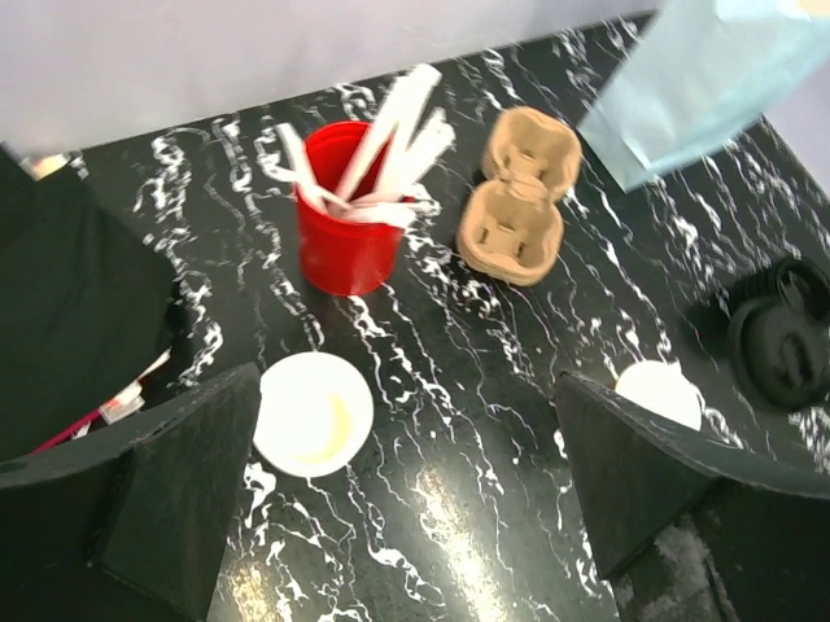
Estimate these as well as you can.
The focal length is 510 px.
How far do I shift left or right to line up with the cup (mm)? 231 mm to the right.
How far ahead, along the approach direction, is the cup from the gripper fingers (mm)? Roughly 175 mm.
